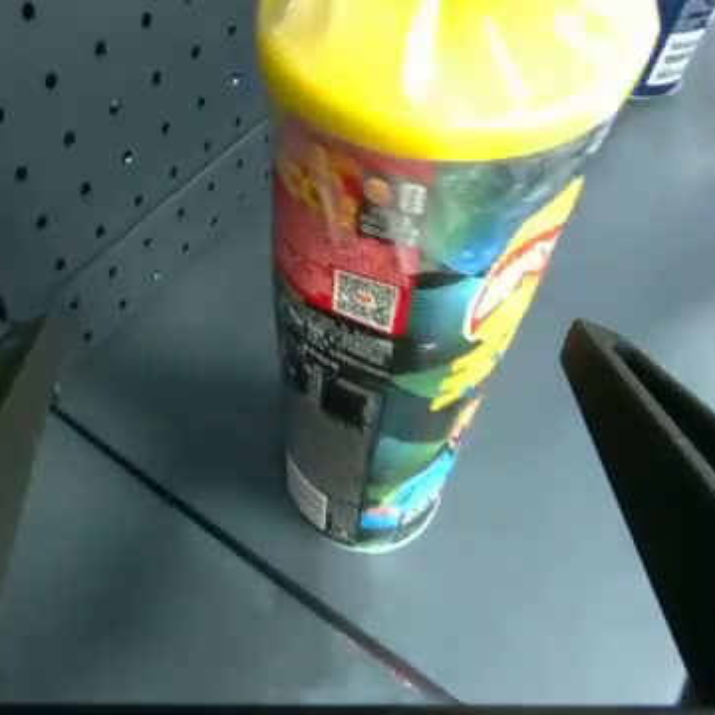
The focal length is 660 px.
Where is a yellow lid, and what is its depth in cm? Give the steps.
Pixel: (447, 80)
Endpoints: (267, 80), (634, 80)
Apparent size = 634 - 267 = 367 px
Real size ≈ 6.3 cm
Depth = focal length * real size / apparent size = 660 * 6.3 / 367 = 11.3 cm
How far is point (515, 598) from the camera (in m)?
0.257
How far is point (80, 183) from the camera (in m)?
0.285
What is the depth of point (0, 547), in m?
0.096
